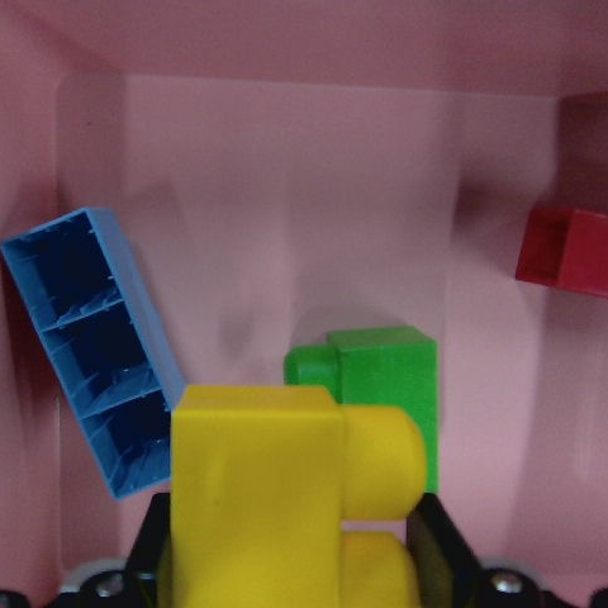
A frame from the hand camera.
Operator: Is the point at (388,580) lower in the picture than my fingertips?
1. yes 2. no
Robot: 1
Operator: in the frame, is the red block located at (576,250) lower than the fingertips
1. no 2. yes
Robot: 1
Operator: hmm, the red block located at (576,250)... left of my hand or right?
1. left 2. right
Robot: 2
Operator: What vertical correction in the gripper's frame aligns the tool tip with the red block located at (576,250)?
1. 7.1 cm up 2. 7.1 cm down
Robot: 1
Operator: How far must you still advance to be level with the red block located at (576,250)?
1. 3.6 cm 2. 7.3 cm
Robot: 2
